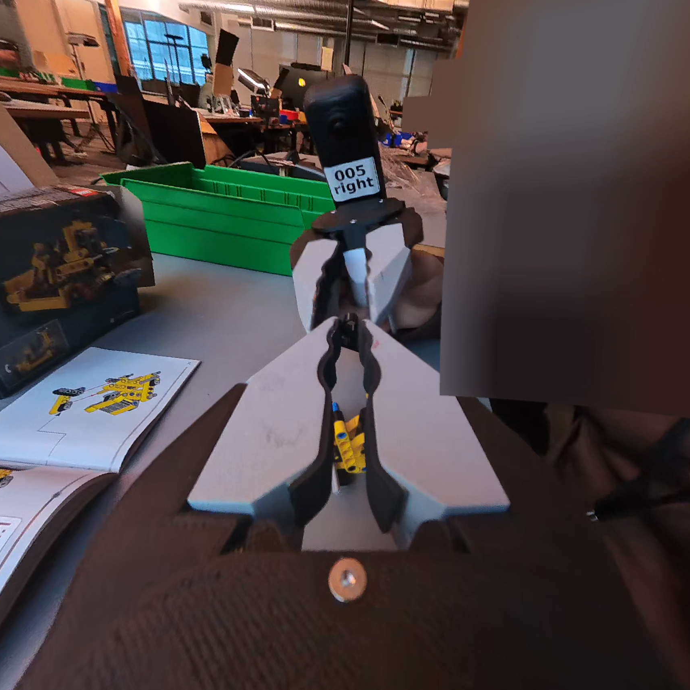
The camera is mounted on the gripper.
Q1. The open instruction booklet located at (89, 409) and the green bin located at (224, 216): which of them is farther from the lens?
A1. the green bin

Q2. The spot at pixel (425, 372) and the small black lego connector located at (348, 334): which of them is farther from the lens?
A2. the small black lego connector located at (348, 334)

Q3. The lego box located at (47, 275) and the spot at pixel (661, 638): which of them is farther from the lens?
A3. the lego box located at (47, 275)

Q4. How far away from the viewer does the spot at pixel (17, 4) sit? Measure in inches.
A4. ~178.9 in

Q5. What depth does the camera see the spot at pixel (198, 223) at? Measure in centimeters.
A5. ~46.2 cm

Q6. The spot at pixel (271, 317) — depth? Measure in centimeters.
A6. ~38.7 cm

